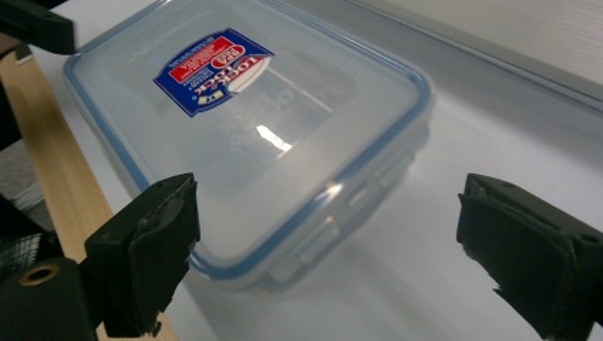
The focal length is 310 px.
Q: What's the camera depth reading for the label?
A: 15.0 centimeters
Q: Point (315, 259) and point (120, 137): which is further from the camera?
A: Point (315, 259)
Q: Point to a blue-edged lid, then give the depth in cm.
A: (249, 128), 13.0 centimeters
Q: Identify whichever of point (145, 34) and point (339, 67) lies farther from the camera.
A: Point (145, 34)
